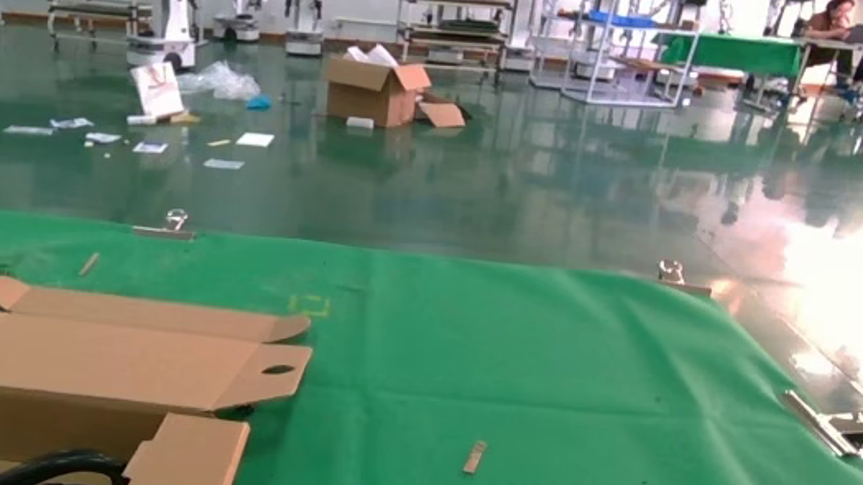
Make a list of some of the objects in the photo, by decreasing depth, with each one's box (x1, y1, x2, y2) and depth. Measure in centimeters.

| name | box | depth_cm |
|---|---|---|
| clear plastic bag | [178, 61, 261, 100] | 477.6 |
| large cardboard box | [325, 58, 431, 127] | 405.4 |

